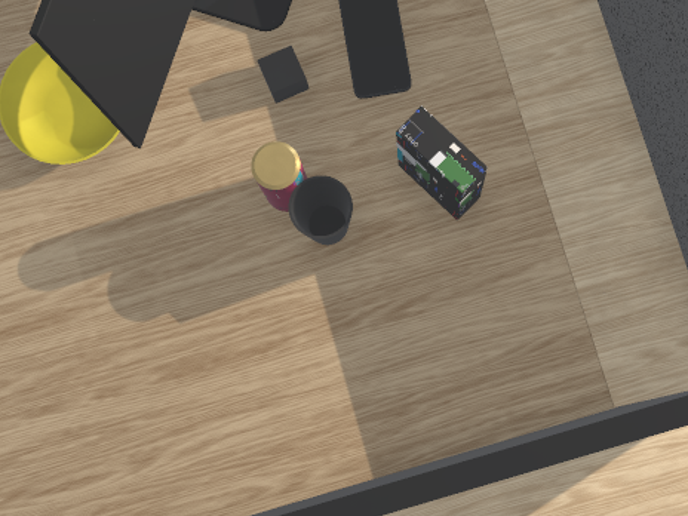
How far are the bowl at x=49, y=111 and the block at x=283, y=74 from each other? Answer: 0.29 m
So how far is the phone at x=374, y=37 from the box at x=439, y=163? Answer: 0.25 m
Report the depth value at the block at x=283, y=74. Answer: 1.46 m
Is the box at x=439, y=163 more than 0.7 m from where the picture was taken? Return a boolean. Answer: true
